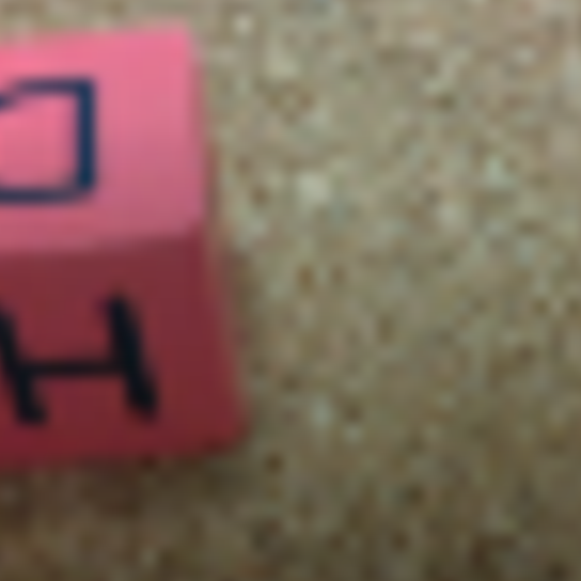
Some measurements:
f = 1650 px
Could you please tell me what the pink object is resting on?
The pink object is resting on a speckled, tan-brown surface.
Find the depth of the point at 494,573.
roughly 18.0 centimeters
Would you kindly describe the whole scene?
A pink block with dark markings on its two visible faces sits at the left, partly cut off by the edge of the photo. The rest of the view is a speckled, tan-brown surface. The picture is rather blurry.
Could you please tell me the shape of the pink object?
Block-shaped, with flat faces
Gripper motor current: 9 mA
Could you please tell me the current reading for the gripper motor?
The gripper motor current is 9 mA.
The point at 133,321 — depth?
roughly 17.6 centimeters
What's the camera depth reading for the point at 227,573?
roughly 18.2 centimeters
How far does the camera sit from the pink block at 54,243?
roughly 16.8 centimeters
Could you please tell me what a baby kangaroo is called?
A joey
